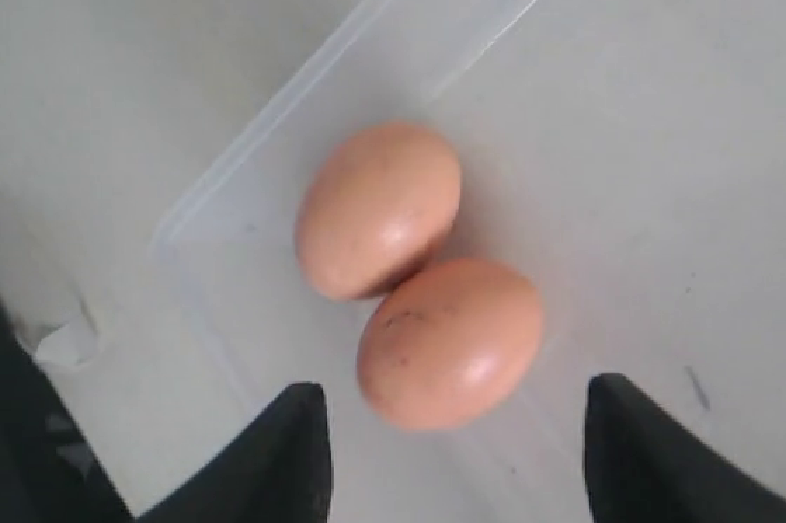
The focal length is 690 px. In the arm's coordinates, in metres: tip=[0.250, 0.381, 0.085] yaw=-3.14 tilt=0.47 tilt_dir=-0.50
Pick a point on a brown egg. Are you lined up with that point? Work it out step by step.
Brown egg: at (451, 342)
Spot straight below the gripper: (579, 311)
Offset right in the picture: about -0.022 m
Offset up in the picture: about 0.000 m
Picture right, in the arm's axes = (cos(yaw), sin(yaw)) = (cos(-3.14), sin(-3.14)) = (-1.000, -0.002)
Picture up, in the arm's axes = (-sin(yaw), cos(yaw)) = (0.002, -1.000)
Move = offset right * picture right + offset up * picture up = -0.022 * (-1.000, -0.002) + 0.000 * (0.002, -1.000) = (0.022, 0.000) m
Target = tip + move = (0.250, 0.381) + (0.022, 0.000) = (0.272, 0.381) m
Length of the move = sqrt(0.022^2 + 0.000^2) = 0.022 m
Lined up (within 0.02 m)? 0.022 >= 0.02, so no
